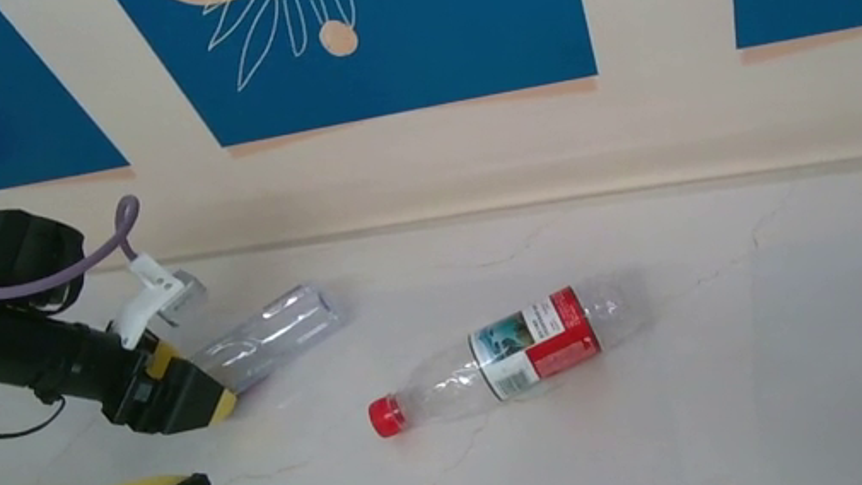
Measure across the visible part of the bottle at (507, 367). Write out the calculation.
Actual size: about 5.7 cm
Endpoints: (488, 326), (520, 393)
Size in pixels = sqrt((520 - 488)^2 + (393 - 326)^2) = 74 px
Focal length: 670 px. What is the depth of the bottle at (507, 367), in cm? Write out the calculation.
Depth = focal length * actual size / size in pixels = 670 * 5.7 / 74 = 51.6 cm
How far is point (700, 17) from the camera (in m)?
0.571
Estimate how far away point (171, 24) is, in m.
0.623
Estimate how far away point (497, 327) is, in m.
0.525
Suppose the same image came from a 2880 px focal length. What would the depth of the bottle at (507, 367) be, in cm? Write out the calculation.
Depth = focal length * actual size / size in pixels = 2880 * 5.7 / 74 = 221.8 cm
